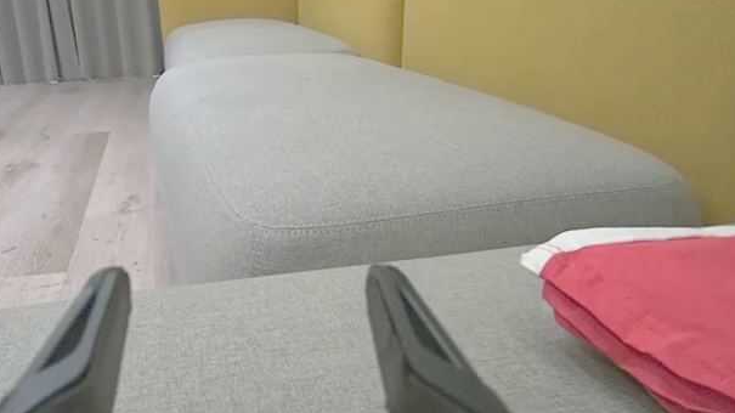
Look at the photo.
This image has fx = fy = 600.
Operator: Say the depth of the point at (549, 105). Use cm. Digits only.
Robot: 107.8
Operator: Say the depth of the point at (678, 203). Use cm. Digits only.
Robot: 74.8
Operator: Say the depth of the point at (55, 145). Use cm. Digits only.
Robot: 197.1
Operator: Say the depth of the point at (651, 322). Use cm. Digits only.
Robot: 26.8
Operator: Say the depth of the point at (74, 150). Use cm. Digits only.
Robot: 191.9
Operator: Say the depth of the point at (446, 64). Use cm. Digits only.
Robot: 143.3
